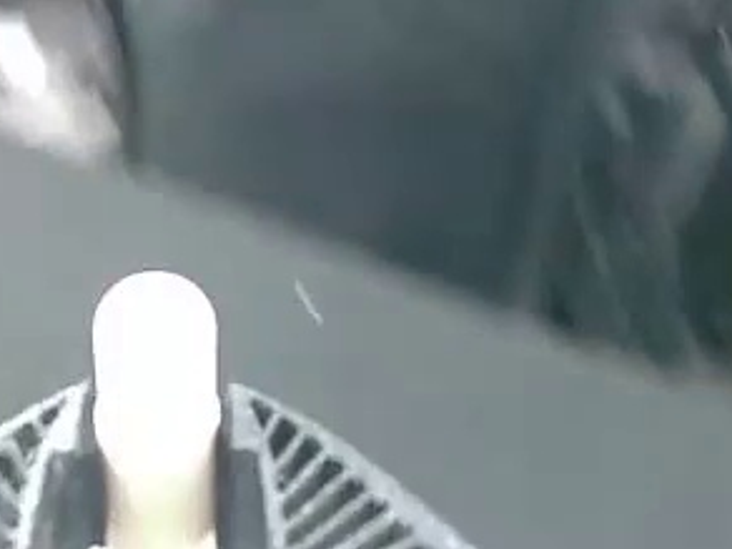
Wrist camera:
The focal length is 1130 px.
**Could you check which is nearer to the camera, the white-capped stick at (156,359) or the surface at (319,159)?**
The white-capped stick at (156,359).

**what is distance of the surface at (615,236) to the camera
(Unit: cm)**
About 97.9 cm.

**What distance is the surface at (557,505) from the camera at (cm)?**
About 44.5 cm.

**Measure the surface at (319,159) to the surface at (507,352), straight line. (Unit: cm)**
About 36.6 cm.

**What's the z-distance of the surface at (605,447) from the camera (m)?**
About 0.472 m.

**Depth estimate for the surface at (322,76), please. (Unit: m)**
About 0.802 m.

